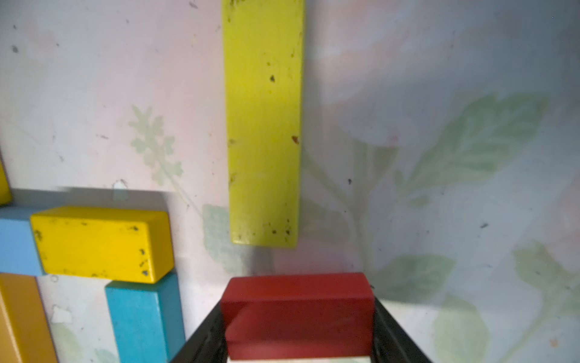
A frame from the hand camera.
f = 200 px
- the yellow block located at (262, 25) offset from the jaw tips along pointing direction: 2.3 cm
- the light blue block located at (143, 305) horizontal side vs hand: left
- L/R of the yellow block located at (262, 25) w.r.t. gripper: left
